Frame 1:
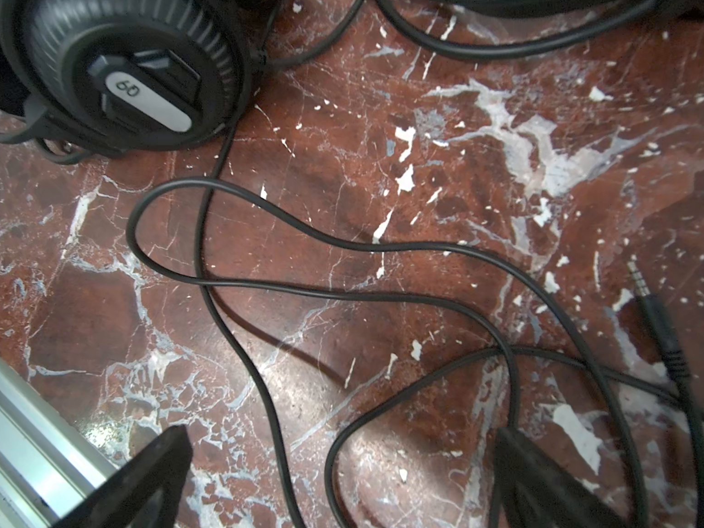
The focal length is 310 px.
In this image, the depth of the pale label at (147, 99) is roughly 5.4 inches.
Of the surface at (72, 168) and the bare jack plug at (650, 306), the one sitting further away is the surface at (72, 168).
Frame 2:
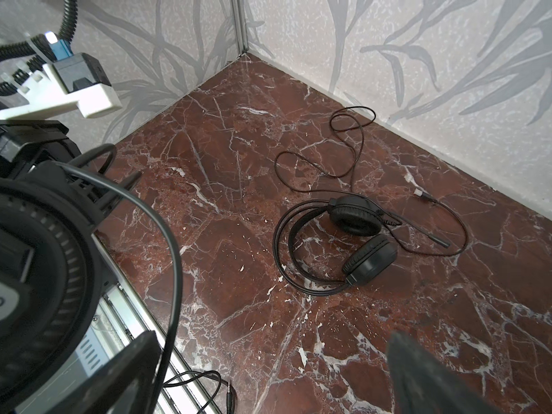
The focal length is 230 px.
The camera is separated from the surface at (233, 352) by 16.6 inches.
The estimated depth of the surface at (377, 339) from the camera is 16.8 inches.
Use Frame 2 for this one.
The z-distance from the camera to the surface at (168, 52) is 28.0 inches.
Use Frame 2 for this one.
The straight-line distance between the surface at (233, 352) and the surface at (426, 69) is 27.5 inches.
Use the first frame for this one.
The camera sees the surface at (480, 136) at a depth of 6.3 inches.
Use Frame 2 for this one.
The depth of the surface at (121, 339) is 17.1 inches.
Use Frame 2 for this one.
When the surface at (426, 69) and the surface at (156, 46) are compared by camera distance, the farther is the surface at (156, 46).
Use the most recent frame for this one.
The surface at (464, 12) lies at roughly 17.6 inches from the camera.
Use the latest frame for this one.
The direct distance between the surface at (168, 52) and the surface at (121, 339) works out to 28.9 inches.
